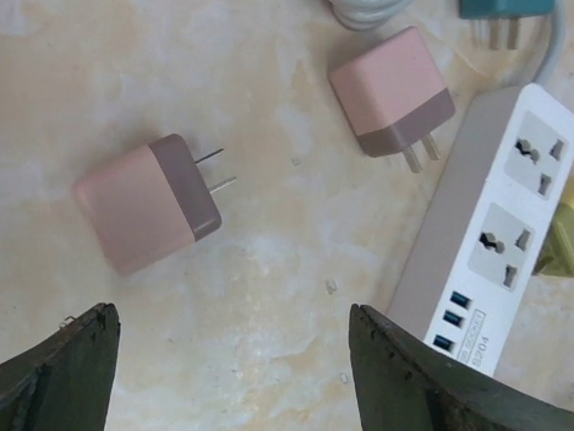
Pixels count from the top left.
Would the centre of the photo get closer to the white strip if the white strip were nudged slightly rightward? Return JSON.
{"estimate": "no"}

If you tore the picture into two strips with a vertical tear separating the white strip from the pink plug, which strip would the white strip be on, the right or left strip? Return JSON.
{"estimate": "right"}

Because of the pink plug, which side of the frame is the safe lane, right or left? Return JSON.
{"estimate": "right"}

